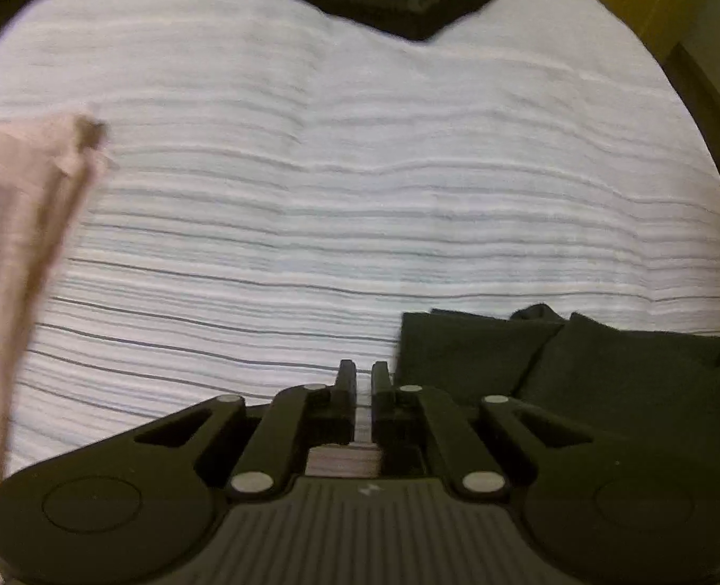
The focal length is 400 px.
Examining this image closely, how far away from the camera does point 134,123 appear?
0.839 feet

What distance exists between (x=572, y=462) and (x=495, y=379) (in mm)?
119

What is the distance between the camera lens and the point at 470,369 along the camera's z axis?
0.18m

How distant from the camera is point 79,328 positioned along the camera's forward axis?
0.20 meters

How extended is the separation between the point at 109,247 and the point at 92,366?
0.255ft

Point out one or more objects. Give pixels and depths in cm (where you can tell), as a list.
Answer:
- black garment [614,365]: 18.1 cm
- pink cloth [10,254]
- striped bedspread [376,175]: 25.8 cm

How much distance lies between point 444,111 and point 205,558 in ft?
1.05

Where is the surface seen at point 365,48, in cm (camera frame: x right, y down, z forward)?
(0.3, -22.9, 32.2)

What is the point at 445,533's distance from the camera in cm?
5.3

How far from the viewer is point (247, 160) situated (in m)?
0.25

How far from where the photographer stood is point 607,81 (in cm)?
35.0

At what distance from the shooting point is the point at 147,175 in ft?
0.79

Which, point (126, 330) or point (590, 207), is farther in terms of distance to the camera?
point (590, 207)

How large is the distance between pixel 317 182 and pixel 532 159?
168mm

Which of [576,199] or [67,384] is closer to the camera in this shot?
[67,384]

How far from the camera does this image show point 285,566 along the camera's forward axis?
4.8cm

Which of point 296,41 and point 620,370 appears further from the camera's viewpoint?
point 296,41

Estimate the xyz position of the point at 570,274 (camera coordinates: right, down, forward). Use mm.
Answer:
(142, -12, 240)
